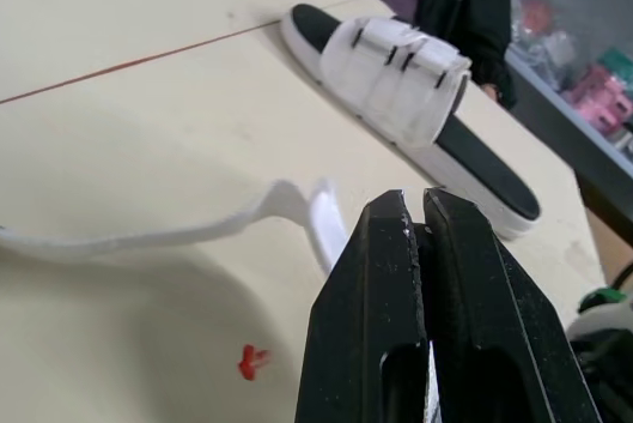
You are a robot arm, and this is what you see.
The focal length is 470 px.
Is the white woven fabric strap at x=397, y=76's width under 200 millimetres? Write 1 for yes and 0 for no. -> 1
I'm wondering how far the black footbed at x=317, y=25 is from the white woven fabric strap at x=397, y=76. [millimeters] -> 88 millimetres
